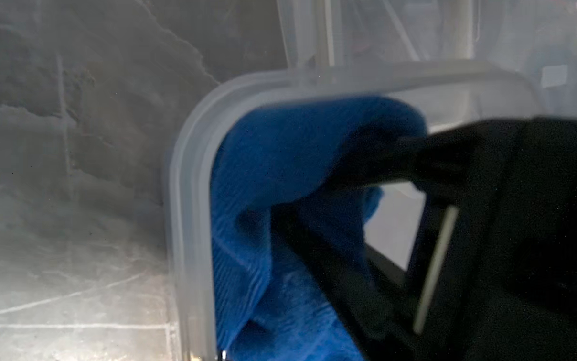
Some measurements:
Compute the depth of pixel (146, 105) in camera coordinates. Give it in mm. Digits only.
120

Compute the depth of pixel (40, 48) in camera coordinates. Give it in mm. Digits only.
96

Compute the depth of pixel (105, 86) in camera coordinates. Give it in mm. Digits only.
110

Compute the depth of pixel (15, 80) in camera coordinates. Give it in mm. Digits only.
92

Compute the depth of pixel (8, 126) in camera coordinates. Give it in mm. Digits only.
92

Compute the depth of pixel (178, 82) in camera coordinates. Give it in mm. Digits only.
127

